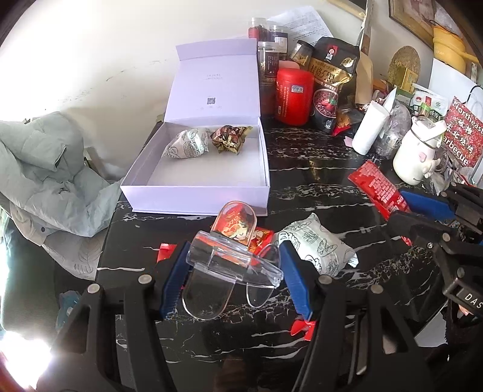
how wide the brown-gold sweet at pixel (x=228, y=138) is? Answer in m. Maybe 0.066 metres.
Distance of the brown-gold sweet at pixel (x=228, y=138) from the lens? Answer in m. About 0.341 metres.
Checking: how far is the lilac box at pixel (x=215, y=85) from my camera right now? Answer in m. Estimated at 0.399 metres.
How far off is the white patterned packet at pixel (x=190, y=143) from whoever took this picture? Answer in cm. Somewhere near 35.1 centimetres.
